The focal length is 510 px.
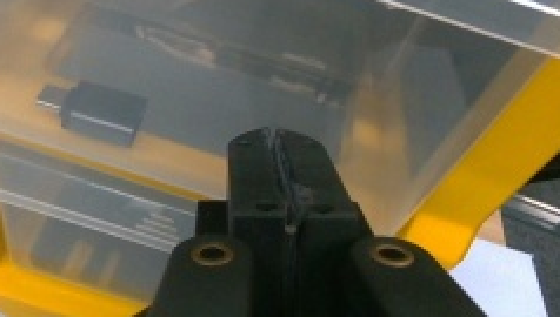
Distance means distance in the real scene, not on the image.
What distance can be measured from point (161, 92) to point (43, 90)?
4.1 centimetres

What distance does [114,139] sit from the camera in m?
0.130

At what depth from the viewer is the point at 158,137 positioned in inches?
5.13

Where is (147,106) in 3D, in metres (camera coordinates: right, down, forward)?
(-0.033, -0.013, 0.123)

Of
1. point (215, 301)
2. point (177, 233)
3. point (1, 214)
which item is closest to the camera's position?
point (215, 301)

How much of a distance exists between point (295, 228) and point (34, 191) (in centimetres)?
9.0

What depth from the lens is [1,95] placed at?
124 millimetres

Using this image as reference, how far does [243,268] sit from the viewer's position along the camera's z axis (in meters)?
0.070

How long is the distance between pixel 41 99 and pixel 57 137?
1.1cm

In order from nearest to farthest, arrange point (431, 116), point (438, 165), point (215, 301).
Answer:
point (215, 301) < point (431, 116) < point (438, 165)

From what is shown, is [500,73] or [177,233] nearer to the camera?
[500,73]

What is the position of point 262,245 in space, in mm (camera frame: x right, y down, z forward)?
(-3, 14, 80)

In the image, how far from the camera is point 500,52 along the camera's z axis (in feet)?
0.333

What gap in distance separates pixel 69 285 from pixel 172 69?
135 mm

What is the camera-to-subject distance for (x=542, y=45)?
0.257ft

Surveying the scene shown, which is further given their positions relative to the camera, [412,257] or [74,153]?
[74,153]

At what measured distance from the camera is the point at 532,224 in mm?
1309

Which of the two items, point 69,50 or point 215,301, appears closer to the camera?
point 215,301

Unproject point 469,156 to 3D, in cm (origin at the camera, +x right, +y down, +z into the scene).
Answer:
(4.0, -0.1, 11.6)

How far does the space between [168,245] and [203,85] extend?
0.200 ft

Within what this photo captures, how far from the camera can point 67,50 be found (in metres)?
0.116

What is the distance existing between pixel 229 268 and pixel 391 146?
4.4 centimetres

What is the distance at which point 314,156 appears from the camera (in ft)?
0.323
